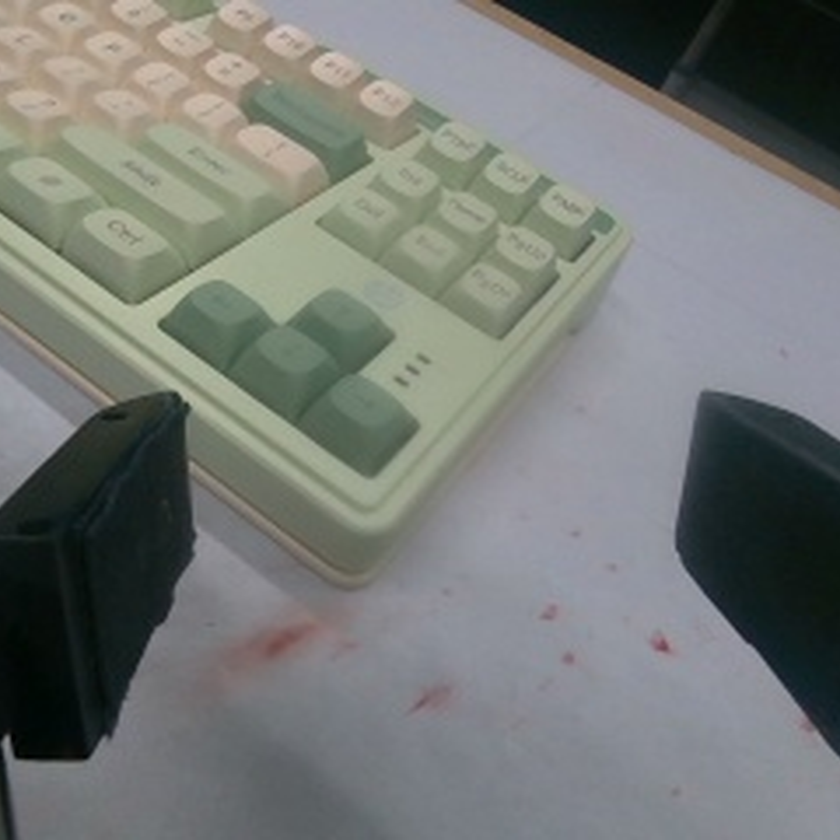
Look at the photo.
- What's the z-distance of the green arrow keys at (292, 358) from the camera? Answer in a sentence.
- The green arrow keys at (292, 358) lies at roughly 158mm from the camera.
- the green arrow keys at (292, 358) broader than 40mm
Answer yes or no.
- no
